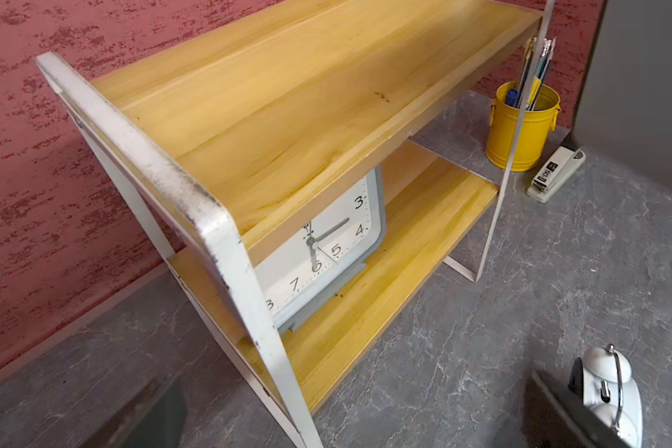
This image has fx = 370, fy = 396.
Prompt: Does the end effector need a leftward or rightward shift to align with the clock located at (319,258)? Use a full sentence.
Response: Horizontally, the clock located at (319,258) is offset from the gripper to the left.

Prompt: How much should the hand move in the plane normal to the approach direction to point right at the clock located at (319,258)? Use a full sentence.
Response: Aligning the claw with the clock located at (319,258) in gripper coordinates takes 2.6 cm left and 10.4 cm down.

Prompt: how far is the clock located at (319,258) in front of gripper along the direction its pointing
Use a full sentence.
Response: Only counting the approach direction, the clock located at (319,258) is forward of the fingertip plane by 18.5 cm.

